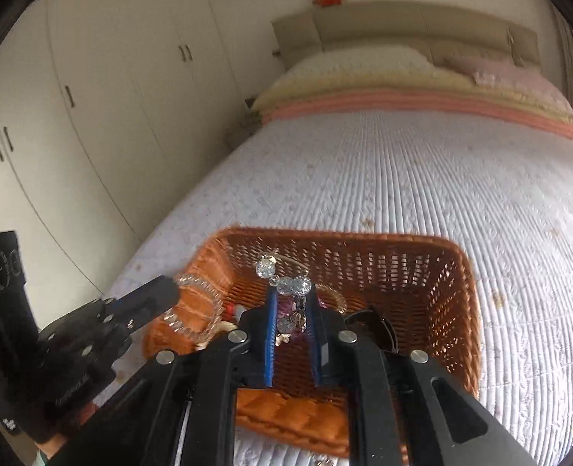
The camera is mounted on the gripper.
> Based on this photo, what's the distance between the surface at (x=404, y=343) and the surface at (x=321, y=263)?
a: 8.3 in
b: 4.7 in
b
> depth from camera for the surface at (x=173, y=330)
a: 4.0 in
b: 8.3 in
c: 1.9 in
b
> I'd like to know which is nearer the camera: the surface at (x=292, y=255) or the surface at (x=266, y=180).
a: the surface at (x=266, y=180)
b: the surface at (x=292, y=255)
b
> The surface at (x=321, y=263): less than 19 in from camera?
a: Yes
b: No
a
